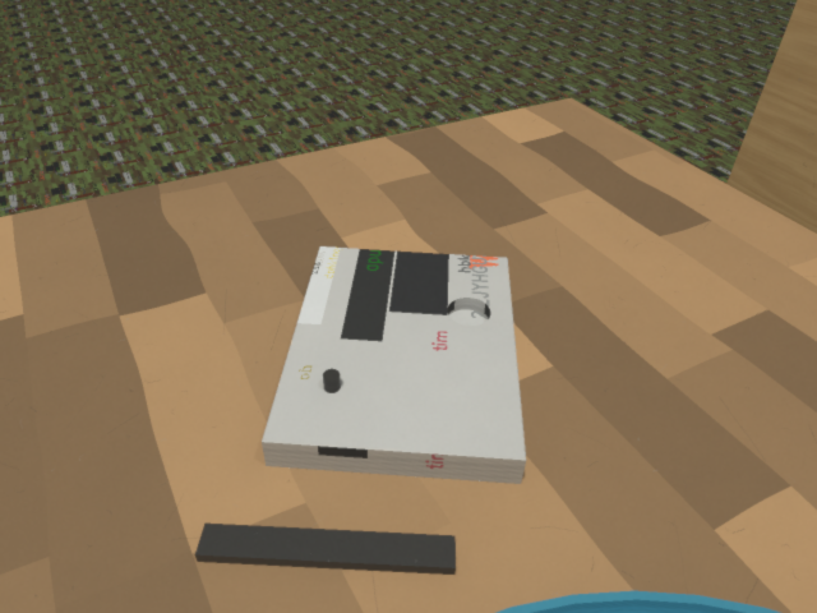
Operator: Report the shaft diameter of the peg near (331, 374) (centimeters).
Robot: 0.6cm
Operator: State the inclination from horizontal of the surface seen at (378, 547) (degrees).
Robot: 0°
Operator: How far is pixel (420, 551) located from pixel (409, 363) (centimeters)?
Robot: 7.4cm
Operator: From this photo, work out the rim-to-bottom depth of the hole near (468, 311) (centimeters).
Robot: 0.7cm
